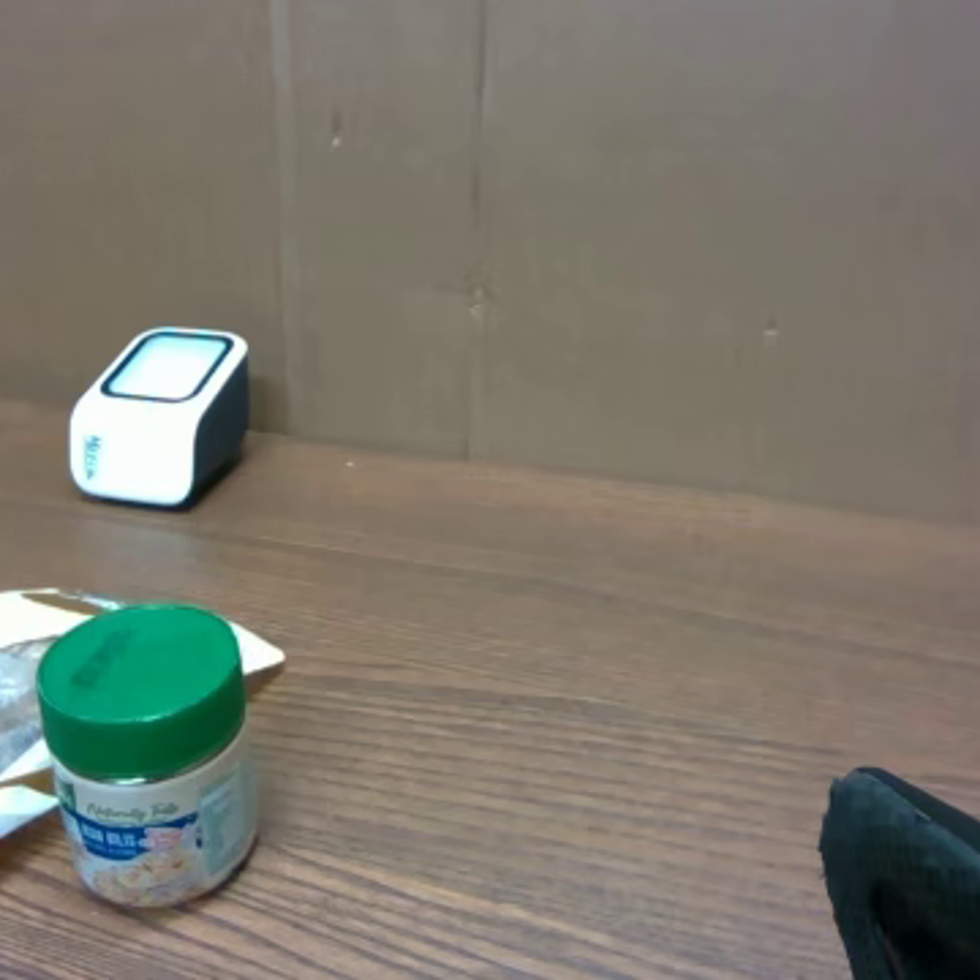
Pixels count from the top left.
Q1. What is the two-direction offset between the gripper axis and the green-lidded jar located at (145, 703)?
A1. The gripper should go 8.1 centimetres left and 10.3 centimetres down.

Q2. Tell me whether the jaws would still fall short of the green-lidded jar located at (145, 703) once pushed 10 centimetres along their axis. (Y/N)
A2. Y

